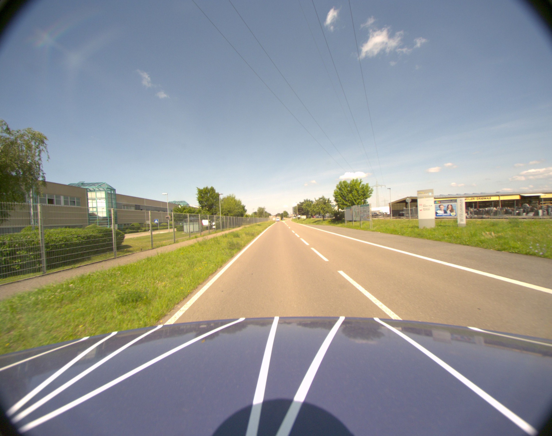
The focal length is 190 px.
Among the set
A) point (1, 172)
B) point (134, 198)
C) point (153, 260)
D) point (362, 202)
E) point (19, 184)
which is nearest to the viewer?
point (153, 260)

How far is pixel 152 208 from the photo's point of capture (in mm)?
64312

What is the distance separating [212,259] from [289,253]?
11.4 feet

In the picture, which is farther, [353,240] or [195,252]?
[353,240]

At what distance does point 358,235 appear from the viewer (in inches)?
621

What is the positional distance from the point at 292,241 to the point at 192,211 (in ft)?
109

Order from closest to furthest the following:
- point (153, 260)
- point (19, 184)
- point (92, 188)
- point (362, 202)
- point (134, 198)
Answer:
point (153, 260)
point (19, 184)
point (362, 202)
point (92, 188)
point (134, 198)

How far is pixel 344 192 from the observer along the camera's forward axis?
102ft

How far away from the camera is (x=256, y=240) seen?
592 inches

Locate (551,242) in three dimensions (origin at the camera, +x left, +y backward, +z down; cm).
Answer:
(-1105, -781, 91)

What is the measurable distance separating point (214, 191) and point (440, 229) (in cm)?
4446

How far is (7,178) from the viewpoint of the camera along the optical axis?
38.0 ft

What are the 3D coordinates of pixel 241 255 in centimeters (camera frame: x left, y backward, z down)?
(165, -888, 162)

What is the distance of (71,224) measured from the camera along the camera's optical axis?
6577 mm

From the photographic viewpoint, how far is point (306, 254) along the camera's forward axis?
8.85 meters

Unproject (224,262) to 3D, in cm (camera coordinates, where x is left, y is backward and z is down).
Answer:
(195, -716, 156)

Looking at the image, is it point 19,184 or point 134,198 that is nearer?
point 19,184

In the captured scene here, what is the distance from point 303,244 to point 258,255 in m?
4.11

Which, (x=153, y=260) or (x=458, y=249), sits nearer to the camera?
(x=153, y=260)

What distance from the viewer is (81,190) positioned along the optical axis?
39198mm

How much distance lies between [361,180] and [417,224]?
582 inches

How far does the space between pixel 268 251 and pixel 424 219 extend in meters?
13.1

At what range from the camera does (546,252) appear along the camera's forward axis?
6.48 metres
